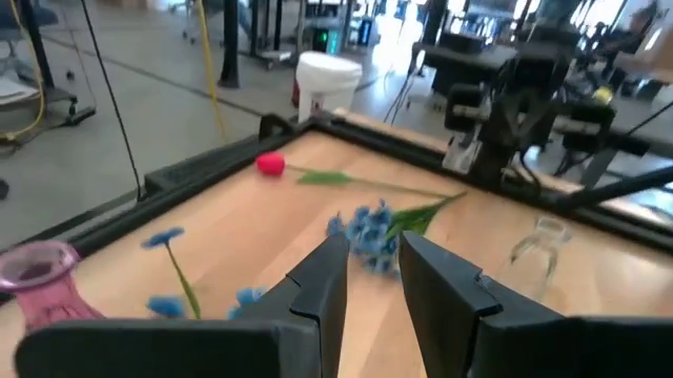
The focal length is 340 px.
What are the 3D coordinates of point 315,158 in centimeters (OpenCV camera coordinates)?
(-4.4, -6.4, 63.9)

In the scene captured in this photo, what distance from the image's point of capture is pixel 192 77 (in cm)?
349.4

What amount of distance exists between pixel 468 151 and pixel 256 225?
1.590 ft

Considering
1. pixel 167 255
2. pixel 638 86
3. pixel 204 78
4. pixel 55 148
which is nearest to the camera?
pixel 167 255

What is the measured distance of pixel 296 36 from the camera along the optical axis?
4516 millimetres

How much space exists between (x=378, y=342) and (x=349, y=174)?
32.7 cm

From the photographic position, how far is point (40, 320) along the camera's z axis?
181mm

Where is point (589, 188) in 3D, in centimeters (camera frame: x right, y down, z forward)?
(43.2, -0.7, 58.3)

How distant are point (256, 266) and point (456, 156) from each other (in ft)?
1.565

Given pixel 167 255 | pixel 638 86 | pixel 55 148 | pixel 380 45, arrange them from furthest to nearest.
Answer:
pixel 380 45, pixel 55 148, pixel 638 86, pixel 167 255

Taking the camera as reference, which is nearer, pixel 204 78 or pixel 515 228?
pixel 515 228

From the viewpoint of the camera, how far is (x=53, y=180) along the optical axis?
5.890 ft

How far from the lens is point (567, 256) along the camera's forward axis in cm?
50.1

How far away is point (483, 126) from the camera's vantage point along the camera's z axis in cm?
46.4

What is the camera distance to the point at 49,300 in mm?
175

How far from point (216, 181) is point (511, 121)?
40.9 cm

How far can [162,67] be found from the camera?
141.82 inches

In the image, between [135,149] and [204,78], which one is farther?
[204,78]

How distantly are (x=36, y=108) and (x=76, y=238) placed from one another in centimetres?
261.0

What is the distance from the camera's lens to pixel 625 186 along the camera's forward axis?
544 mm

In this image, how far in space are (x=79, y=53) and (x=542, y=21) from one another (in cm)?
424.2

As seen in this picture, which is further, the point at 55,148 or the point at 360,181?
the point at 55,148

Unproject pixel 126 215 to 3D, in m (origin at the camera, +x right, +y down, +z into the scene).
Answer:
(-0.249, 0.027, 0.396)
